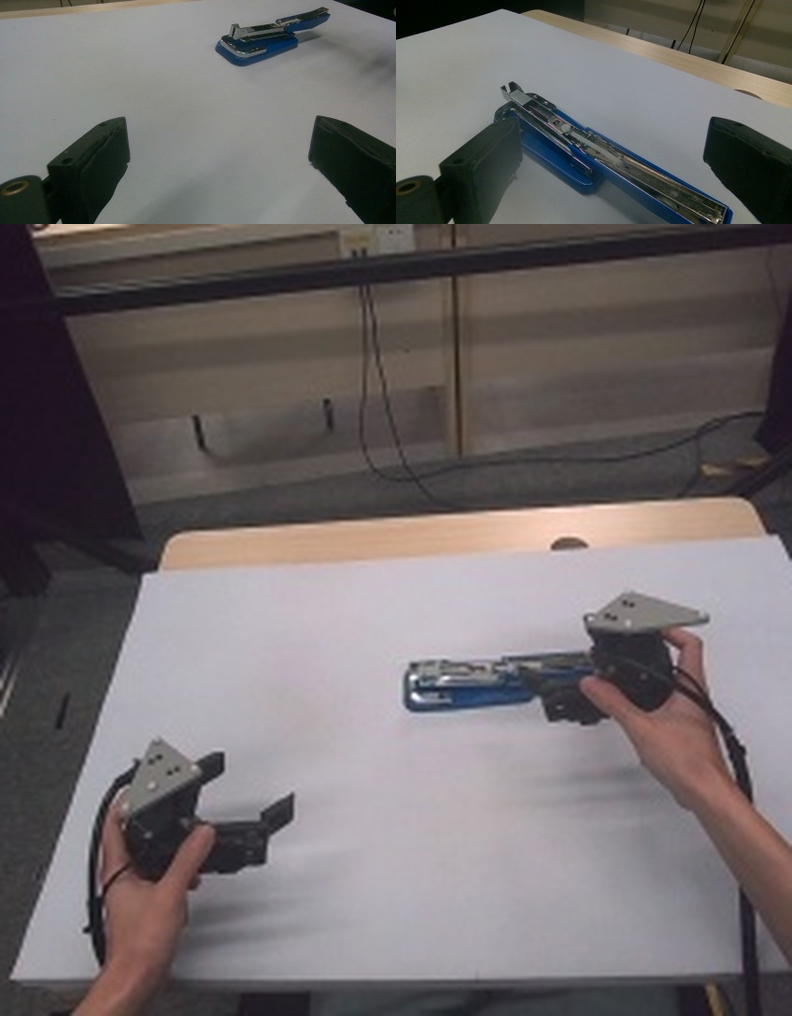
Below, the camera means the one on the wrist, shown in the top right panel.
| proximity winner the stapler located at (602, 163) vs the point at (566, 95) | stapler located at (602, 163) |
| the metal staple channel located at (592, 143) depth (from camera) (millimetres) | 159 |
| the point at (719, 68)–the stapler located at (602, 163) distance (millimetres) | 301 |
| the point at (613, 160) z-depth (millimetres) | 148 |
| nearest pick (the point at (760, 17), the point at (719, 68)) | point at (719, 68) |
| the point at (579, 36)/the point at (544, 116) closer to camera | point at (544, 116) |
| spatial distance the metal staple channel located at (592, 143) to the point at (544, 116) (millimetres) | 54 |
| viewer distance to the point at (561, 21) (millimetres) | 497 |
